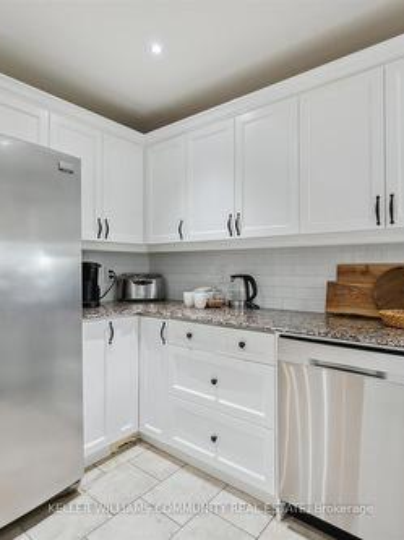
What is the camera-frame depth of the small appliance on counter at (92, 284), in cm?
238.5
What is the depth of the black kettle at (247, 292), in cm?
248.0
